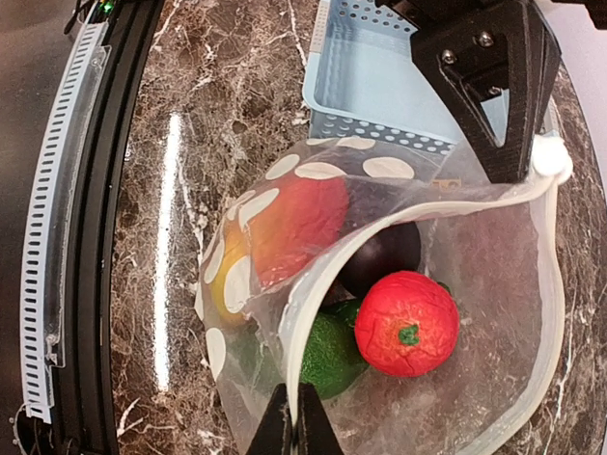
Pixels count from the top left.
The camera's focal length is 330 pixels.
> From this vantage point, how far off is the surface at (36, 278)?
282 mm
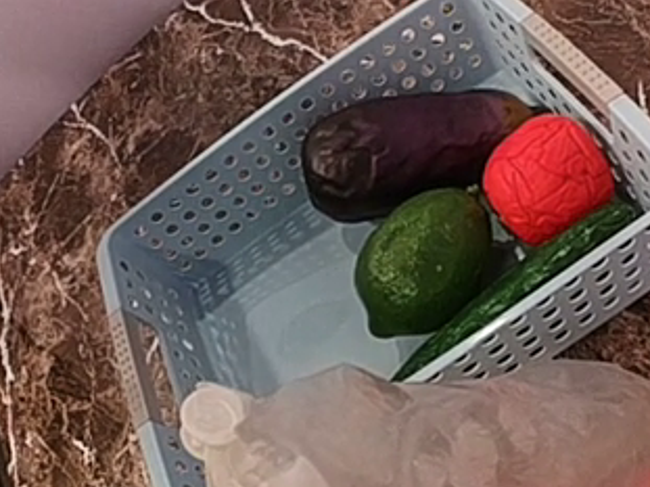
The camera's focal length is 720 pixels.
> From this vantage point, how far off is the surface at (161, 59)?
684 mm
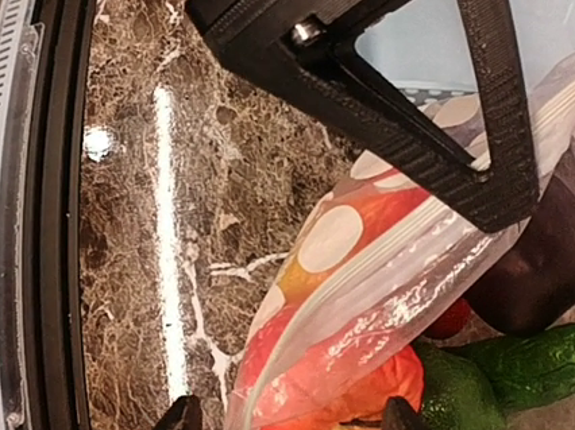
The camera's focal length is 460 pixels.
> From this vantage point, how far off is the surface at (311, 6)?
81 mm
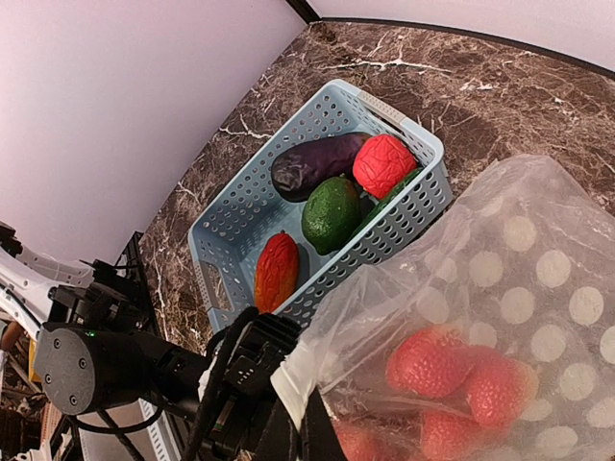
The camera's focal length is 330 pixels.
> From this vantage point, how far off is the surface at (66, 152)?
606 mm
